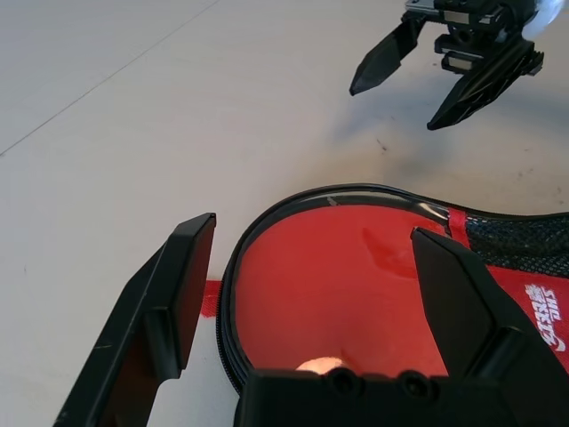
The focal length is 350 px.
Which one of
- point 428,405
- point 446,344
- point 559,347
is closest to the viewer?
point 428,405

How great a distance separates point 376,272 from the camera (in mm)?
236

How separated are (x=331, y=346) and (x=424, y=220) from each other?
0.373ft

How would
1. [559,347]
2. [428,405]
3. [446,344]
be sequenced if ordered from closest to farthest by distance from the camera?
1. [428,405]
2. [446,344]
3. [559,347]

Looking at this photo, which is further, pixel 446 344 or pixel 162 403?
pixel 162 403

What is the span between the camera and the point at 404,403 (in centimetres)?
5.7

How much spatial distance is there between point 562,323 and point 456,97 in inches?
5.87

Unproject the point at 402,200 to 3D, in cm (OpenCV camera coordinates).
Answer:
(8.9, -1.2, 26.4)

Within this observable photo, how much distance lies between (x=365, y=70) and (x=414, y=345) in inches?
7.89

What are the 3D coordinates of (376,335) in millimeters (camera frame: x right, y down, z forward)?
(57, 74, 216)

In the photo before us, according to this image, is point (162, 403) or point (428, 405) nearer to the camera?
point (428, 405)

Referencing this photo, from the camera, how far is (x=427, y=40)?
0.44 metres

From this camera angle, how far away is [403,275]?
0.23 metres

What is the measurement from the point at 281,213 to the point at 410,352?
0.12m

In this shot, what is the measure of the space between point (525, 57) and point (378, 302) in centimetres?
18.7

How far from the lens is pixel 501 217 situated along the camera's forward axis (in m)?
0.25

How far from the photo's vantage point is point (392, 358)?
0.21 metres

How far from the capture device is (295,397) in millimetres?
57

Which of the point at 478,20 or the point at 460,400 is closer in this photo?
the point at 460,400

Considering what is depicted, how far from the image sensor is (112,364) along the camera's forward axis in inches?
2.56

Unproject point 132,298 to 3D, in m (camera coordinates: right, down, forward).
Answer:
(-0.035, 0.019, 0.080)

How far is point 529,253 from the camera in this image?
0.23m
